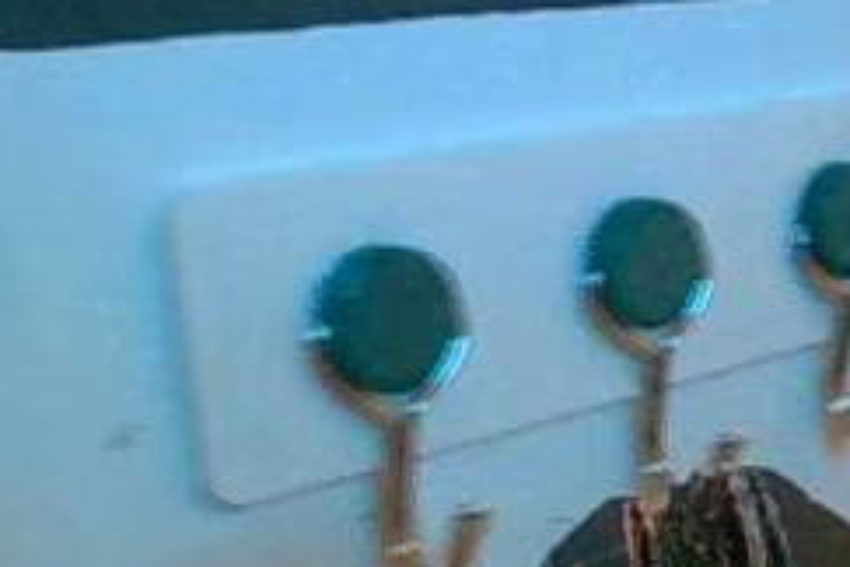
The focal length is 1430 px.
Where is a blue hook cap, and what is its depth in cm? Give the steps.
Pixel: (848, 208)
Edge pixels: (848, 162), (848, 281)
Apparent size = 281 − 162 = 119 px
Actual size ≈ 1.6 cm
Distance = focal length × actual size ÷ apparent size = 1430 × 1.6 ÷ 119 = 19.2 cm
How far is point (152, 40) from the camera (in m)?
0.136
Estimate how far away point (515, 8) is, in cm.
16.2
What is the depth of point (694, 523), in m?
0.093
